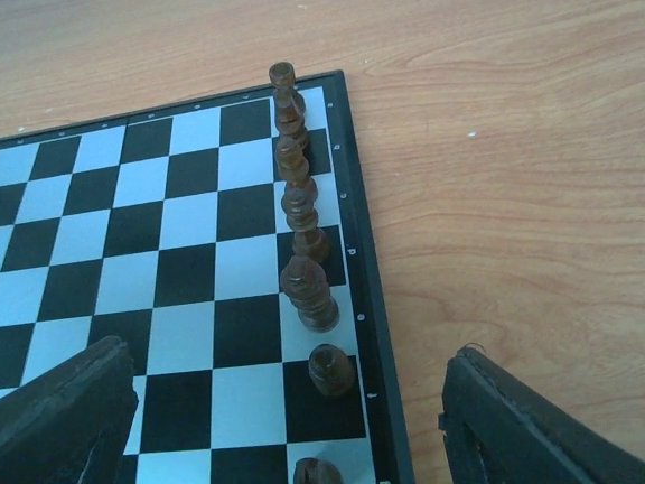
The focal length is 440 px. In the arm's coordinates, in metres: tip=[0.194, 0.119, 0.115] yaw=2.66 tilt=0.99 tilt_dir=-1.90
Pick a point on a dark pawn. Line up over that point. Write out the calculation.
Dark pawn: pixel (333, 374)
Going straight down, the gripper lands at: (343, 413)
Offset right in the image ~ -0.001 m
Offset up in the image ~ 0.011 m
Image right, in the arm's axes = (cos(yaw), sin(yaw)) = (cos(2.66), sin(2.66)) = (-0.886, 0.463)
Image up, in the arm's axes = (-sin(yaw), cos(yaw)) = (-0.463, -0.886)
Move = offset right * image right + offset up * image up = -0.001 * (-0.886, 0.463) + 0.011 * (-0.463, -0.886) = (-0.004, -0.010) m
Target = tip + move = (0.194, 0.119) + (-0.004, -0.010) = (0.190, 0.109) m
Distance to move = sqrt((-0.004)**2 + (-0.010)**2) = 0.011 m
Lined up already (within 0.02 m)? 0.011 < 0.02, so yes
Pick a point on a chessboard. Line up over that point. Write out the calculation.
Chessboard: pixel (136, 226)
Going straight down, the gripper lands at: (343, 413)
Offset right in the image ~ -0.110 m
Offset up in the image ~ 0.095 m
Image right, in the arm's axes = (cos(yaw), sin(yaw)) = (cos(2.66), sin(2.66)) = (-0.886, 0.463)
Image up, in the arm's axes = (-sin(yaw), cos(yaw)) = (-0.463, -0.886)
Move = offset right * image right + offset up * image up = -0.110 * (-0.886, 0.463) + 0.095 * (-0.463, -0.886) = (0.053, -0.135) m
Target = tip + move = (0.194, 0.119) + (0.053, -0.135) = (0.247, -0.016) m
Distance to move = sqrt(0.053**2 + (-0.135)**2) = 0.145 m
Lined up already (within 0.02 m)? 0.145 >= 0.02, so no
